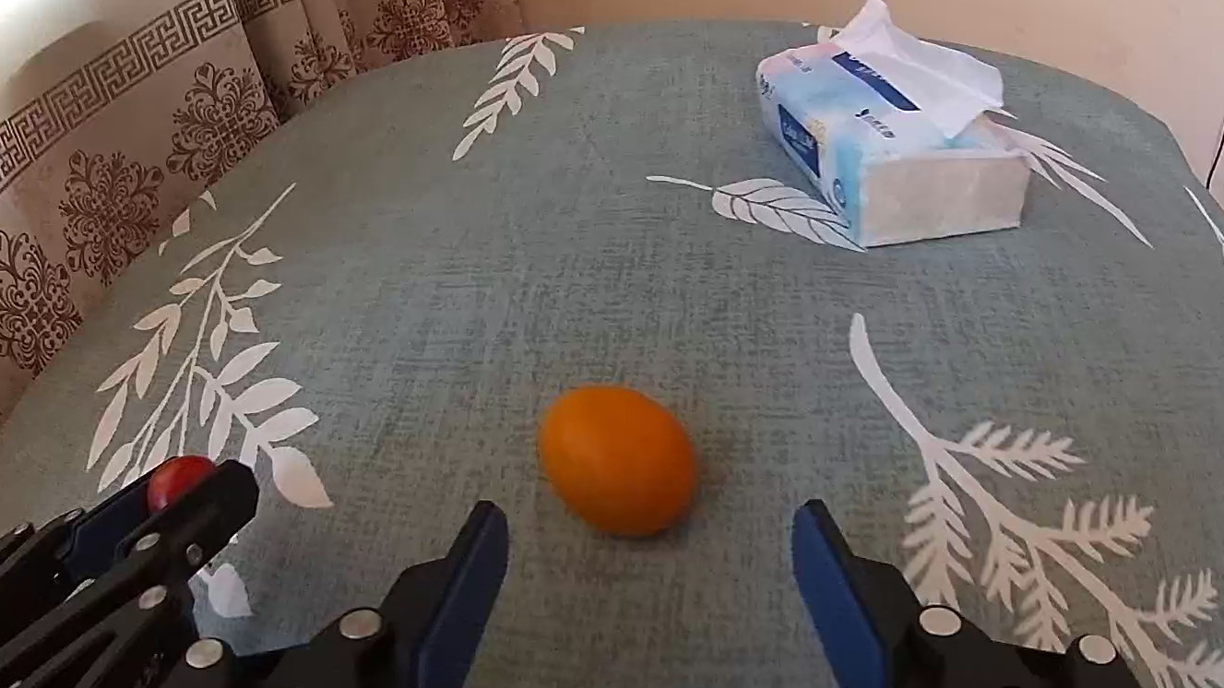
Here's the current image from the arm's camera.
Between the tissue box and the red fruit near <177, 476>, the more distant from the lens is the tissue box.
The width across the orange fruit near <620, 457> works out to 4.2 centimeters.
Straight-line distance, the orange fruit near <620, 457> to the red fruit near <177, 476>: 12.8 centimeters.
